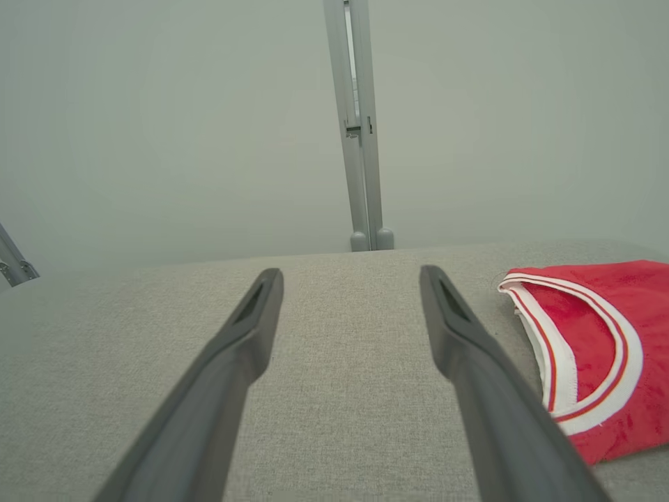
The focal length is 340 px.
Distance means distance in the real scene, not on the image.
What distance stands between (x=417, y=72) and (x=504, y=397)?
578 millimetres

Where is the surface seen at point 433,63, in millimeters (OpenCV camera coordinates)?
(156, -295, 534)

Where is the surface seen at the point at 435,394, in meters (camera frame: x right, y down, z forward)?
(0.083, 0.119, 0.282)

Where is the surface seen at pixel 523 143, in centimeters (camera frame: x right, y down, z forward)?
(32.3, -18.3, 57.7)

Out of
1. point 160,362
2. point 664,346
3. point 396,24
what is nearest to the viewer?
point 664,346

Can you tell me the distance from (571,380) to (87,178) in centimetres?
85.6

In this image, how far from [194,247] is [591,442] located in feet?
2.35

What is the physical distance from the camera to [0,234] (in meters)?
0.79

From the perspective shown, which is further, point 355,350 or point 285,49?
point 285,49

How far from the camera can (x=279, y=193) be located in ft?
2.17

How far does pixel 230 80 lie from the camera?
57.5cm

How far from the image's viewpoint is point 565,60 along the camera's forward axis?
0.52 metres

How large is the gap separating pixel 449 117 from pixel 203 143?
0.44m

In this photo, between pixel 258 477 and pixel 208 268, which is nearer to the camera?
pixel 258 477

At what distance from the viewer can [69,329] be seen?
16.77 inches

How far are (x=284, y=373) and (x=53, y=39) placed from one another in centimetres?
71.3

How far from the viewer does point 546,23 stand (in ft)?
1.64

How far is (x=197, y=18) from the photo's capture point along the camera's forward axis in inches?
21.14

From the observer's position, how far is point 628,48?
503mm

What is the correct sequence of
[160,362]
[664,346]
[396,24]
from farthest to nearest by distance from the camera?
[396,24] → [160,362] → [664,346]

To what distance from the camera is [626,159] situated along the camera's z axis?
57.3 centimetres

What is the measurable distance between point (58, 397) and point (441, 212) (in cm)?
61.0

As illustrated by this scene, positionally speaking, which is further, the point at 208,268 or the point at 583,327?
the point at 208,268
